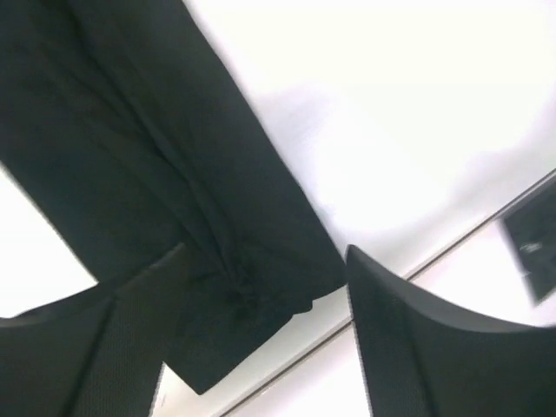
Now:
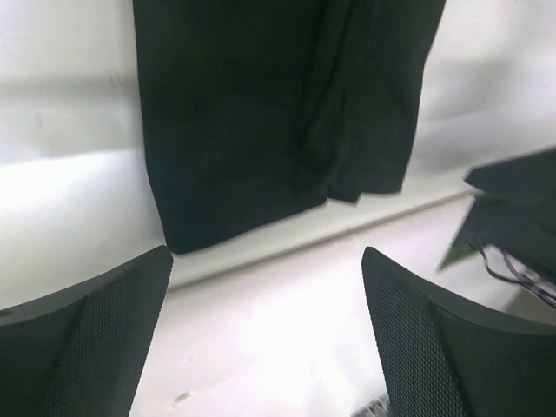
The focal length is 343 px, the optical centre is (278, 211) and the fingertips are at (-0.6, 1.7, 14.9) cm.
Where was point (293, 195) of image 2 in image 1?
[248, 333]
